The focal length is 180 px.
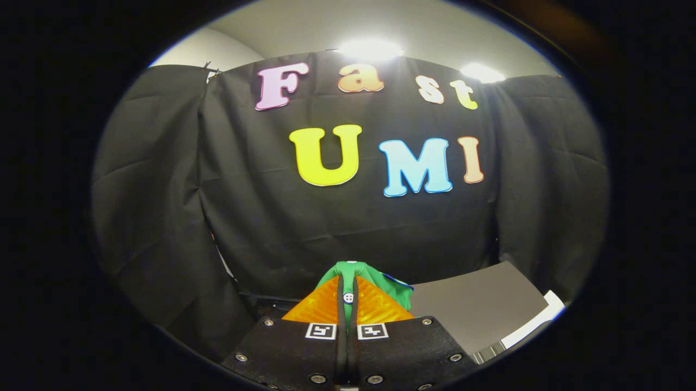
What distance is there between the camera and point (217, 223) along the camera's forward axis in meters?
0.64

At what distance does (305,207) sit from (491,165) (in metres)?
1.08

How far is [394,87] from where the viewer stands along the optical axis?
2.303 feet

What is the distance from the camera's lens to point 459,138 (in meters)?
0.77

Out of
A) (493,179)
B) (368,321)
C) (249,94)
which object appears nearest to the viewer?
(368,321)

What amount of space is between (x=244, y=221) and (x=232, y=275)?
14.44 inches

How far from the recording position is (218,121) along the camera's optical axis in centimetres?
55.9

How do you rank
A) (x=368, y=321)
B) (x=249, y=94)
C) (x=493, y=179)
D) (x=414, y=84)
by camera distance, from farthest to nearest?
(x=493, y=179), (x=414, y=84), (x=249, y=94), (x=368, y=321)

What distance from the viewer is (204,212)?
602mm

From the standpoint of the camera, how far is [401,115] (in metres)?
0.74

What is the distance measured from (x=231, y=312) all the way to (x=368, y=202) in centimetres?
98.9

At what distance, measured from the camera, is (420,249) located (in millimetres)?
896

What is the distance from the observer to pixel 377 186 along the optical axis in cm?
82.3

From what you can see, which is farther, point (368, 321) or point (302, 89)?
point (302, 89)

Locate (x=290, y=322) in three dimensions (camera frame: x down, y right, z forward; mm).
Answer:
(68, -31, 65)

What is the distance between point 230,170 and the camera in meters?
0.63

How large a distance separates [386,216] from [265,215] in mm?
566

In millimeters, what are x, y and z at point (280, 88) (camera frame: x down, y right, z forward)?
(-622, -339, 624)

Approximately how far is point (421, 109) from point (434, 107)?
0.09 metres

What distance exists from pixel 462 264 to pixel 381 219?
2.310 feet

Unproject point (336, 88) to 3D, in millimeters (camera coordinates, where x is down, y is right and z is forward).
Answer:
(-626, -74, 681)

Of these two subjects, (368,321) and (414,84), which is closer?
(368,321)

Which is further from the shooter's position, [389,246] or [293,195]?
[389,246]
